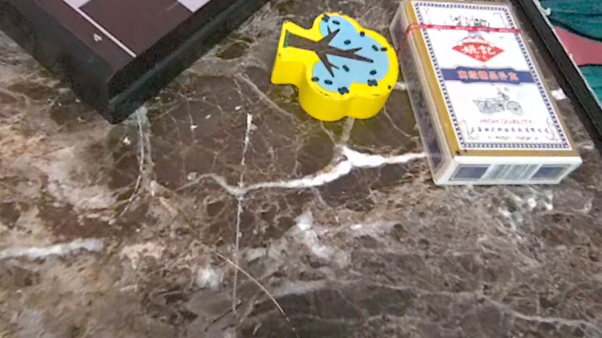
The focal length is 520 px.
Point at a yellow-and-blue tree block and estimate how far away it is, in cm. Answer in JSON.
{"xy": [341, 68], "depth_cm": 23.0}
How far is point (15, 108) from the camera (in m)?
0.211
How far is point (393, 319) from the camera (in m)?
0.193
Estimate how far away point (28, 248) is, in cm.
18.3
